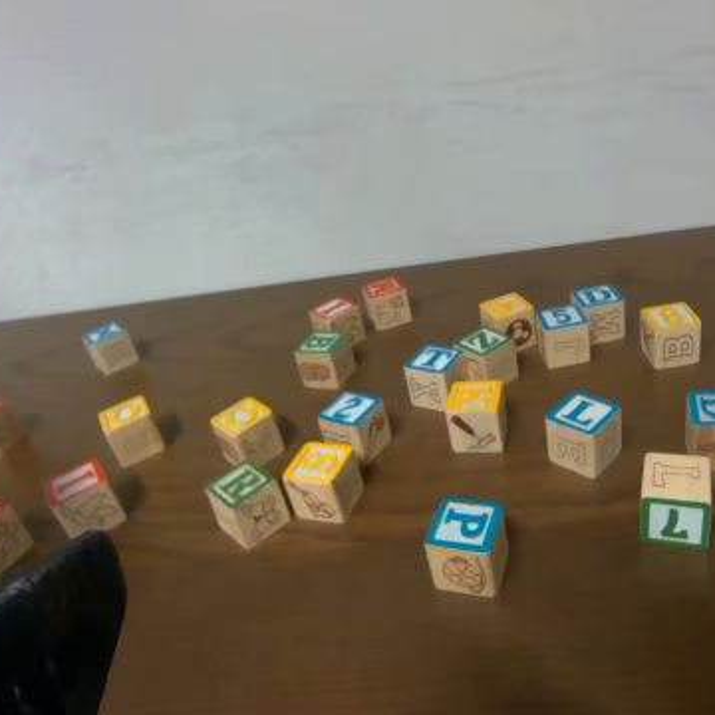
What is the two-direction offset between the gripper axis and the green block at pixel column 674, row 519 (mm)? 104 millimetres to the right, then 116 millimetres down
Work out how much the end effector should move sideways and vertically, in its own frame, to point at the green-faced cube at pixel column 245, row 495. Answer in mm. 101 millimetres to the left, then 131 millimetres down
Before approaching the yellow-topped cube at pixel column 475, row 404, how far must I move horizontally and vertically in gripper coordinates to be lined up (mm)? 18 millimetres to the right, then 106 millimetres down
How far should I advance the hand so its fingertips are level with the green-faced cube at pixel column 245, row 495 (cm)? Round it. 20 centimetres
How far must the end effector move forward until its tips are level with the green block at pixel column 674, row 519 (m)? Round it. 0.16 metres
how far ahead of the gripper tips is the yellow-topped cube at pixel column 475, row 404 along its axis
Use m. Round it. 0.25 metres
